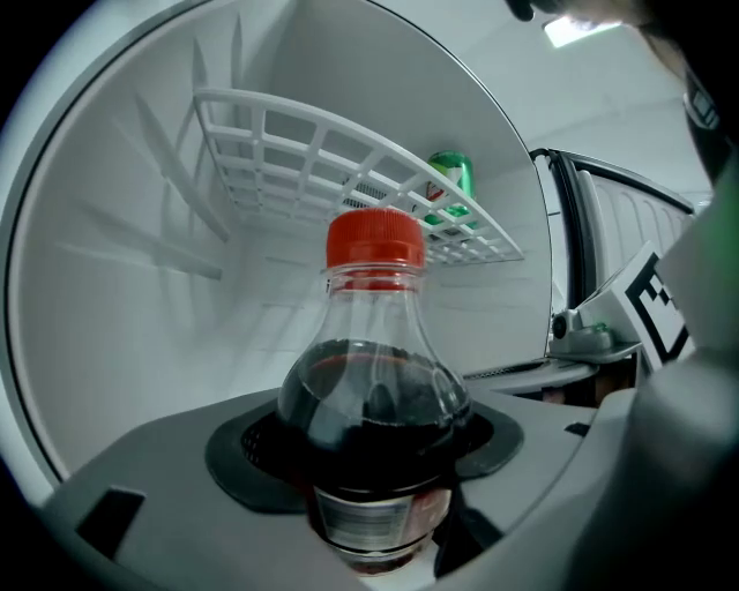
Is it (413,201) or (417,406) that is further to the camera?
(413,201)

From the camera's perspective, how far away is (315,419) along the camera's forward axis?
0.07 meters

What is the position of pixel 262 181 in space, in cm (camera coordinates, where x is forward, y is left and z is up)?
(11.5, 8.8, 9.6)

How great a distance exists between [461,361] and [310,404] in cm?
27.6

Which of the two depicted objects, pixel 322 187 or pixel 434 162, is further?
pixel 434 162

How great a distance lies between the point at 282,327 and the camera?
8.33 inches

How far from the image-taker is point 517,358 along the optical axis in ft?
0.65

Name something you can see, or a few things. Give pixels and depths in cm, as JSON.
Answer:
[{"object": "upright cola bottle", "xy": [373, 388], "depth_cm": 8.0}]

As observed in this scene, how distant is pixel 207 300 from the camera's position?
12.7cm

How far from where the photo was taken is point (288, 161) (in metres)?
0.19

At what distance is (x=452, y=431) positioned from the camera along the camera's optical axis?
0.07 m

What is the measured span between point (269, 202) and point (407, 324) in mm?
173

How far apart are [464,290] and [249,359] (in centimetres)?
34.3

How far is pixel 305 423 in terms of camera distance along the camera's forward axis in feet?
0.25

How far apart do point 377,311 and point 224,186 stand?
169 millimetres

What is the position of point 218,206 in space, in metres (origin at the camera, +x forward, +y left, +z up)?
(0.114, 0.132, 0.080)

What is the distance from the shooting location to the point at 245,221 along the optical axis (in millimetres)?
180
